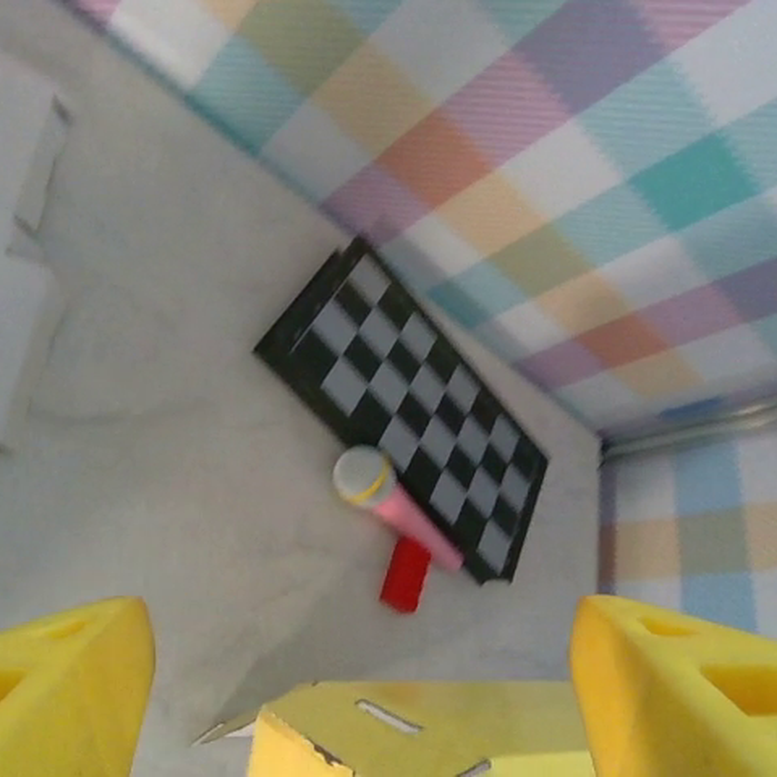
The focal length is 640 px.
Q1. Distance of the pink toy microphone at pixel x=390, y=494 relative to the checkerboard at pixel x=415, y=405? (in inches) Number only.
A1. 4

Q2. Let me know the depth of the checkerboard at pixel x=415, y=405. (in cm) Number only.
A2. 64

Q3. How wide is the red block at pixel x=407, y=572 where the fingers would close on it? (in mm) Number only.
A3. 39

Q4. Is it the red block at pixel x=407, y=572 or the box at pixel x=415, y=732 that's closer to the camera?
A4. box

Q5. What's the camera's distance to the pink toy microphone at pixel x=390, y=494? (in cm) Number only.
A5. 58

